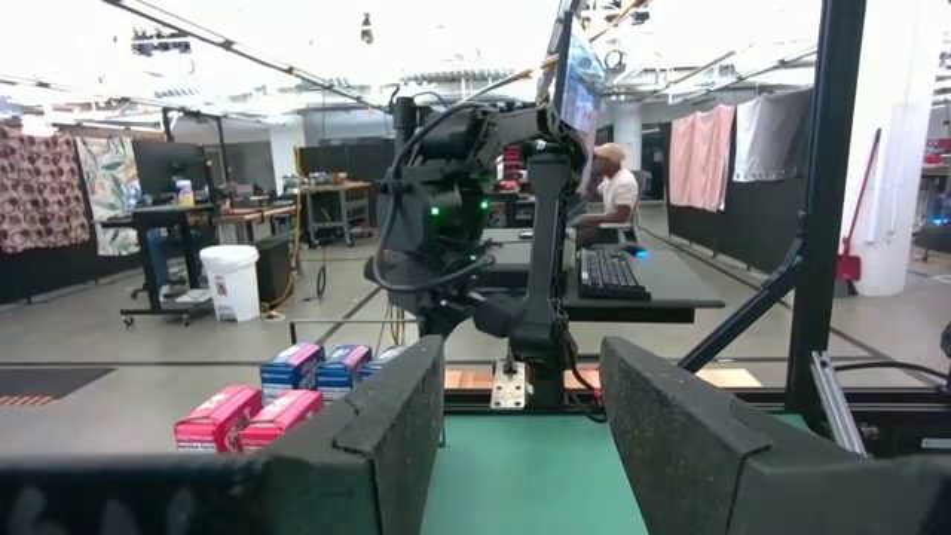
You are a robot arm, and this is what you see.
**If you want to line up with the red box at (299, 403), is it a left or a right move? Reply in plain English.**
The answer is left.

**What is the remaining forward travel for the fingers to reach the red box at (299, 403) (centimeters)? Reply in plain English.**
27.2 centimetres forward.

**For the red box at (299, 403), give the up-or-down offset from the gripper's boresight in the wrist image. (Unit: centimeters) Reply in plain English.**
Should be 20.6 centimetres down.

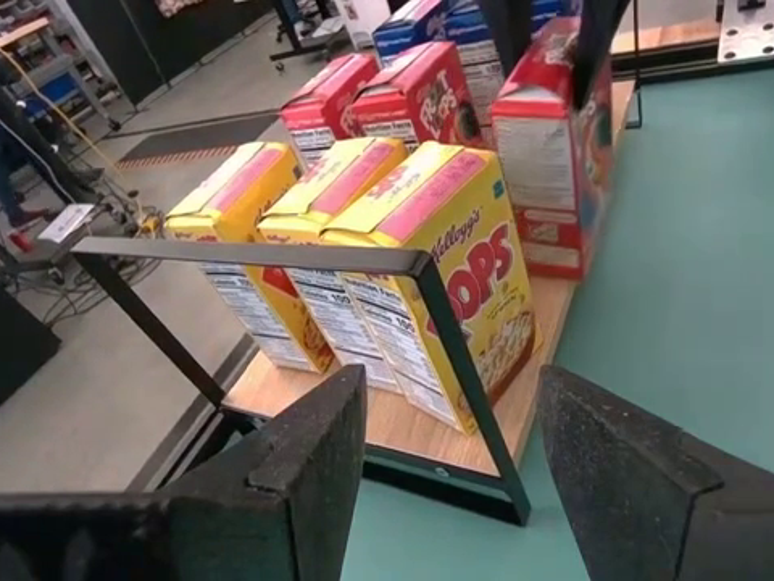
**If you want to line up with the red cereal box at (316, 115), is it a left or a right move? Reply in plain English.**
The answer is left.

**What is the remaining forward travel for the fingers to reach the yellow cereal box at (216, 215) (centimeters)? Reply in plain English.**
15.7 centimetres forward.

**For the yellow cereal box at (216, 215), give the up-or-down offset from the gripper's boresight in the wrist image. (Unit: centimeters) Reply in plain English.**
Should be 0.5 centimetres up.

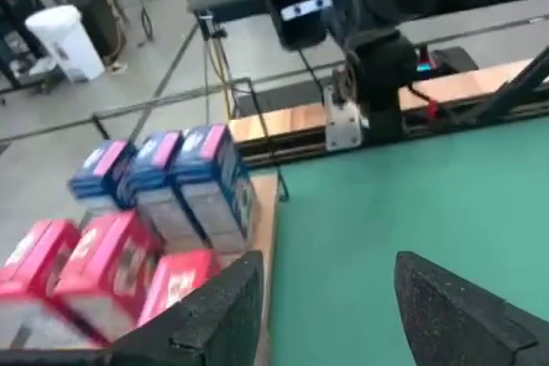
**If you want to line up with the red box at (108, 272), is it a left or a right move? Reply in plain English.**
The answer is left.

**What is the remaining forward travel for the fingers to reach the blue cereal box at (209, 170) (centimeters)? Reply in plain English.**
24.8 centimetres forward.

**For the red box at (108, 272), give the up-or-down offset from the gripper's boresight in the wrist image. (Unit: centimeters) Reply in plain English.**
Should be 9.5 centimetres down.

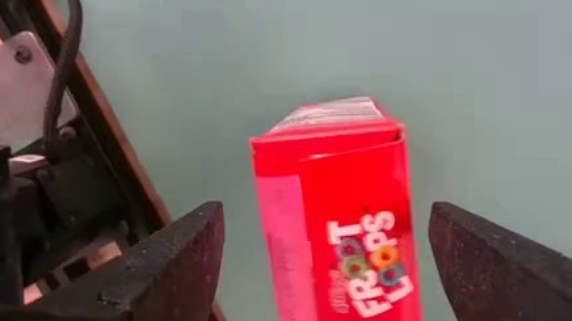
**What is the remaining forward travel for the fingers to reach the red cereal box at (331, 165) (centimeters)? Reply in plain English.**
0.6 centimetres forward.

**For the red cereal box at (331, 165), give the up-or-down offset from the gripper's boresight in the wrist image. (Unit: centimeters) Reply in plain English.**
Should be 1.3 centimetres up.

